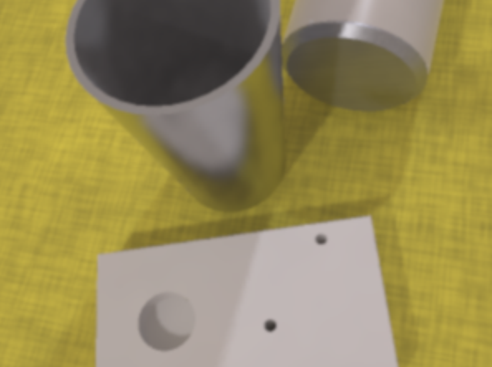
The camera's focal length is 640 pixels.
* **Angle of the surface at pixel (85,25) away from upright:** 7 degrees
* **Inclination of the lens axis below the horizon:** 64 degrees
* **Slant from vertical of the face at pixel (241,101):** 6 degrees
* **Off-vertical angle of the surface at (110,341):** 90 degrees
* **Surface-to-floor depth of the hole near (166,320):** 1 centimeter
